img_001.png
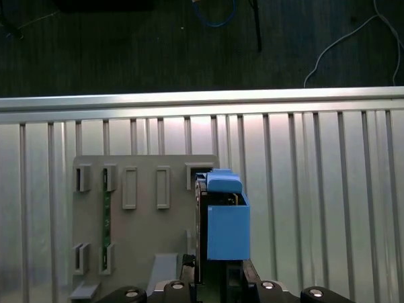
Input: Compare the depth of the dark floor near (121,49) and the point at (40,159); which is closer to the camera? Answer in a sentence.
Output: The point at (40,159) is closer to the camera.
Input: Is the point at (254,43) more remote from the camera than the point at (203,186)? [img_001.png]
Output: yes
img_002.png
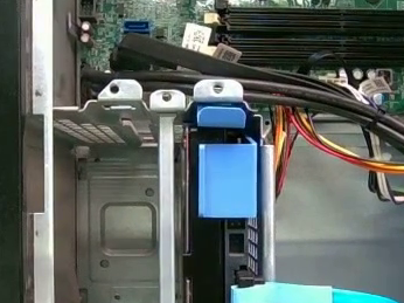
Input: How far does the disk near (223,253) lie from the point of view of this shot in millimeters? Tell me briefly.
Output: Close to 165mm.
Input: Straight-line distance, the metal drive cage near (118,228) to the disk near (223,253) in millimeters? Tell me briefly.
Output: Just about 159mm.
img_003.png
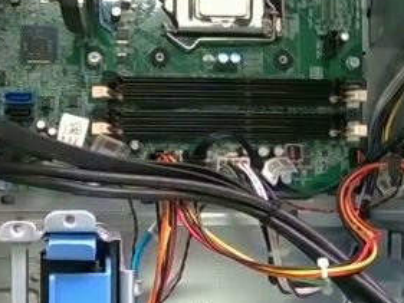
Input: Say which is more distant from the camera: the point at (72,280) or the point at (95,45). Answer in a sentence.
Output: The point at (95,45) is farther.
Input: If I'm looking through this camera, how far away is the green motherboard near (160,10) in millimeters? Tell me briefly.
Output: About 350mm.
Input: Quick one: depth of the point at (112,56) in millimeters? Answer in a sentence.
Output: Its depth is about 342mm.
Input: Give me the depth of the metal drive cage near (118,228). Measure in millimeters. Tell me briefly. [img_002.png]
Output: Roughly 310mm.
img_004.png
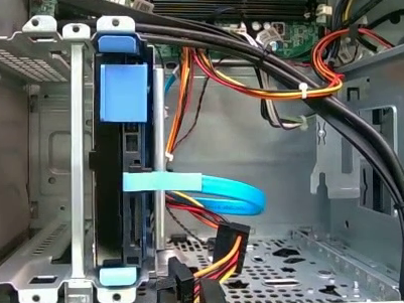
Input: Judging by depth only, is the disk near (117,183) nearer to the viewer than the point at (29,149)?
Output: yes
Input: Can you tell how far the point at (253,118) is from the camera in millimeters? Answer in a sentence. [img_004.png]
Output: It's about 350mm away.
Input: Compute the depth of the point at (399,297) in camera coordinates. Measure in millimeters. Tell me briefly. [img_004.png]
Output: Somewhere near 205mm.
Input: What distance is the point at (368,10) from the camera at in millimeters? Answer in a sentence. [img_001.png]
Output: I'd say 1306mm.
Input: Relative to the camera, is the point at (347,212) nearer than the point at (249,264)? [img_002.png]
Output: no
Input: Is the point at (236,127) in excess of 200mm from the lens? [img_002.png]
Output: no
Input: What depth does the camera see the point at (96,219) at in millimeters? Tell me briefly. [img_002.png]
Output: About 309mm.
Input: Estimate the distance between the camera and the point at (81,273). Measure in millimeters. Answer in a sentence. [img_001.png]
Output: The depth is 345mm.
